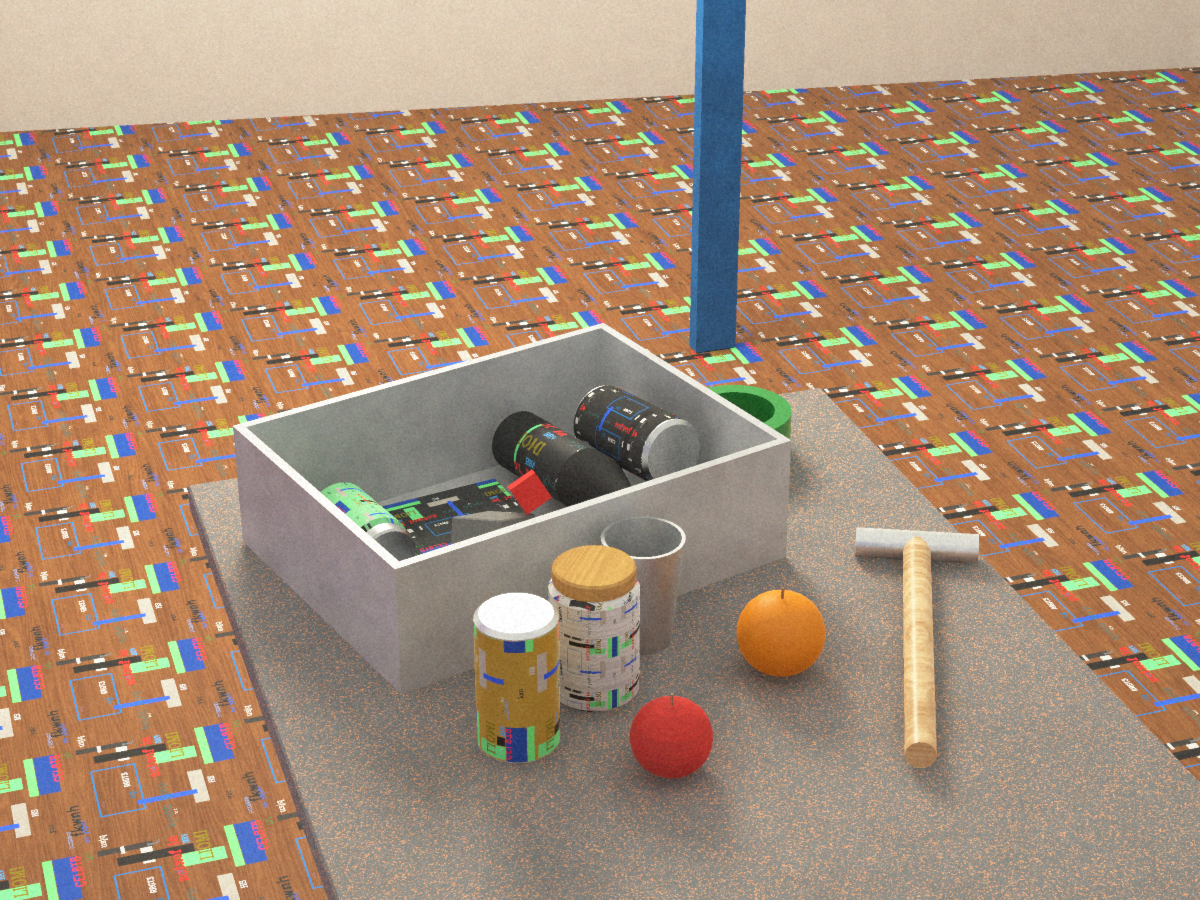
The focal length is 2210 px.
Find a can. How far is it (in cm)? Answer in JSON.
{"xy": [517, 678], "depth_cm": 169.3}
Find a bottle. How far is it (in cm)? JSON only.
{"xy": [556, 459], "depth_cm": 205.2}
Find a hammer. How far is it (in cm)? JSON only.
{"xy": [918, 621], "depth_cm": 187.3}
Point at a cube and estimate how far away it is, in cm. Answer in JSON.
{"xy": [529, 492], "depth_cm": 197.3}
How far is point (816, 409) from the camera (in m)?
2.28
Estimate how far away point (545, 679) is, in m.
1.70
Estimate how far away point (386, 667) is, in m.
1.83
